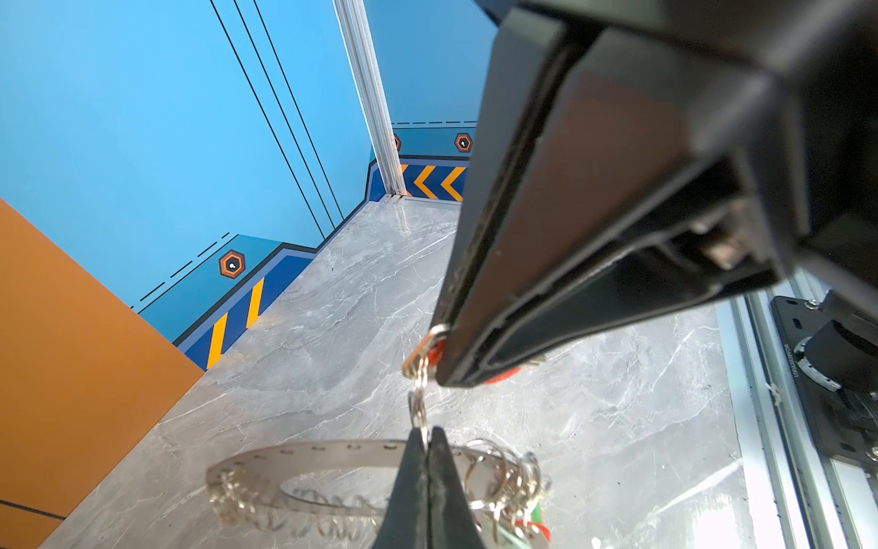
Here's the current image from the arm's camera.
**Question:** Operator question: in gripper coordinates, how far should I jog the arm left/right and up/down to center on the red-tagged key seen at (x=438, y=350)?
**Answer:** Shift 4 mm to the right and 31 mm up.

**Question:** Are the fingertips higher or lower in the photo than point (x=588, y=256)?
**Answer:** In the photo, the fingertips appear lower than point (x=588, y=256).

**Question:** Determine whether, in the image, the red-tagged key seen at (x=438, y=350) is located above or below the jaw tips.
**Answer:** The red-tagged key seen at (x=438, y=350) appears above the jaw tips in the image.

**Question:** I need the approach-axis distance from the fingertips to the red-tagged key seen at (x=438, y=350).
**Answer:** Around 5 mm to go.

